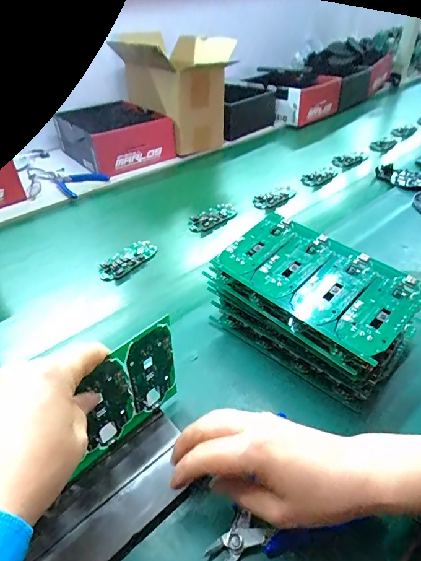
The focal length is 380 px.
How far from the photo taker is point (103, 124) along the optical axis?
0.771 metres

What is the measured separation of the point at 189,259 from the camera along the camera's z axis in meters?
0.885

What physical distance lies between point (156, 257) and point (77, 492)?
0.603 m

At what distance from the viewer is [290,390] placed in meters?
0.378

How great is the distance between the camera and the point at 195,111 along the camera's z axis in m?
0.787

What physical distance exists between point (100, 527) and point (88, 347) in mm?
145

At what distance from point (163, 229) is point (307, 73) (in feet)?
1.833

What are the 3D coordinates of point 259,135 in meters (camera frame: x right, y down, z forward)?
(0.123, -0.366, 0.955)

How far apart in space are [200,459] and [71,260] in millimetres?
602

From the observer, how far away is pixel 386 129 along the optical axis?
1093mm

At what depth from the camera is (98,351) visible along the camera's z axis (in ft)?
0.836

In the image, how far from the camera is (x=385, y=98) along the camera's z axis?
114.6cm

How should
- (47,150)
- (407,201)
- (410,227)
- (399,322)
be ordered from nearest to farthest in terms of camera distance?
(399,322) < (410,227) < (407,201) < (47,150)

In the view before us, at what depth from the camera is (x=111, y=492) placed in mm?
302

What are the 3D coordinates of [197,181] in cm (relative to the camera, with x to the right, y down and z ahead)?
(-3.0, -22.5, 85.9)

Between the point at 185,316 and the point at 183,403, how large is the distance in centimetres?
11.8

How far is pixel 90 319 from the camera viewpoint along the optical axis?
2.526ft

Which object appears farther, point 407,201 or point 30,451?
point 407,201

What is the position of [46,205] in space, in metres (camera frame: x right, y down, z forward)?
(-0.305, -0.140, 0.700)

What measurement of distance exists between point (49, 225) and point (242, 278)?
19.37 inches

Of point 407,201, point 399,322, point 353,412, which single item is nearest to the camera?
point 399,322

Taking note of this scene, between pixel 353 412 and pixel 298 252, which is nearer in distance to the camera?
pixel 353 412

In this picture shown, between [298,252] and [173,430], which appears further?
[298,252]
